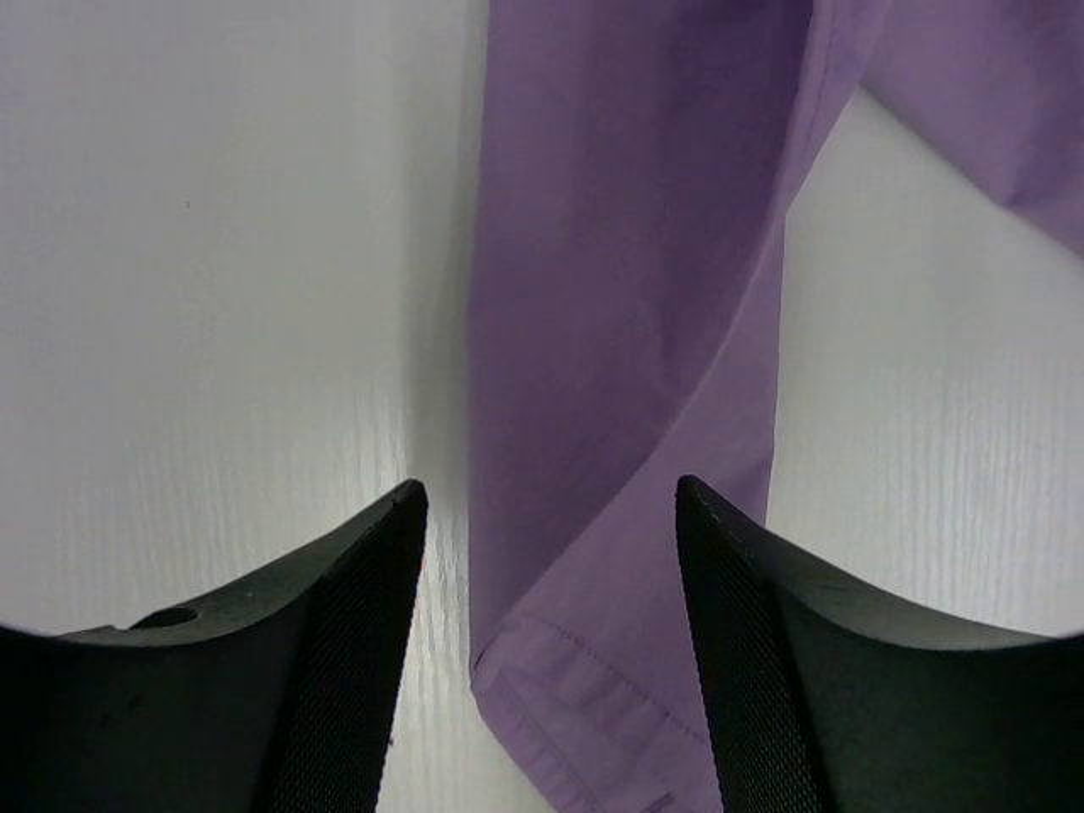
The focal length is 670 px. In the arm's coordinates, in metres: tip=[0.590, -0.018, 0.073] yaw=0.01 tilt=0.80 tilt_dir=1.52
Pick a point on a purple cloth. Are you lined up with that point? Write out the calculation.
Purple cloth: pixel (656, 127)
Spot straight below the gripper: (536, 454)
Offset right in the picture ≈ 0.037 m
Offset up in the picture ≈ 0.098 m
Picture right, in the arm's axes = (cos(yaw), sin(yaw)) = (cos(0.01), sin(0.01)) = (1.000, 0.010)
Picture up, in the arm's axes = (-sin(yaw), cos(yaw)) = (-0.010, 1.000)
Move = offset right × picture right + offset up × picture up = 0.037 × (1.000, 0.010) + 0.098 × (-0.010, 1.000) = (0.036, 0.098) m
Goal = tip + move = (0.590, -0.018) + (0.036, 0.098) = (0.626, 0.080) m
Length of the move = √(0.036² + 0.098²) = 0.104 m
Lined up (within 0.02 m)? 0.104 ≥ 0.02, so no
